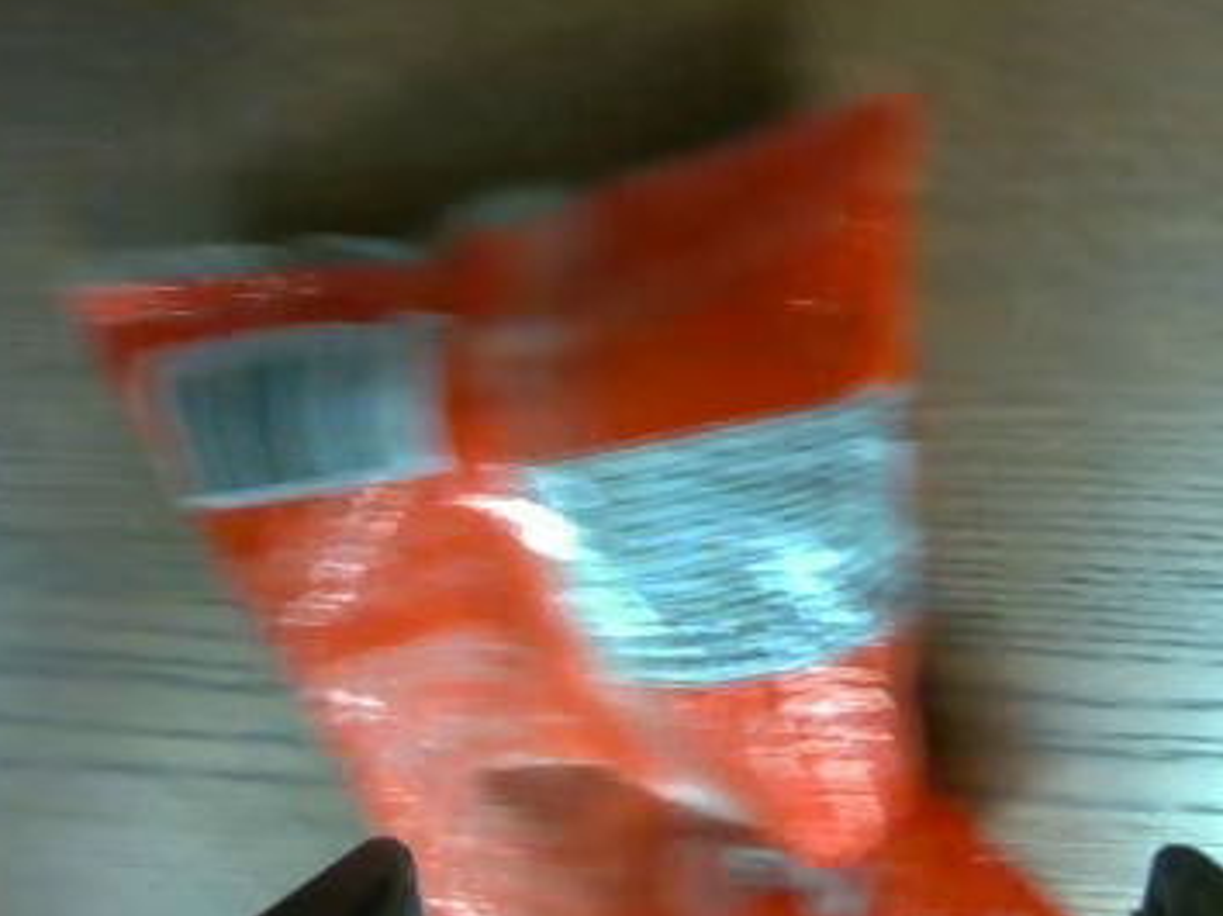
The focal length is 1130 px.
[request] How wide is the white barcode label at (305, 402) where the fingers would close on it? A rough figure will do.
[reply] 0.02 metres.
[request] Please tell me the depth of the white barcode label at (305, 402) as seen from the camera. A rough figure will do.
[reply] 0.13 metres.
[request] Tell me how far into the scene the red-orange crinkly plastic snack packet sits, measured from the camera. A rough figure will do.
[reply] 0.12 metres.
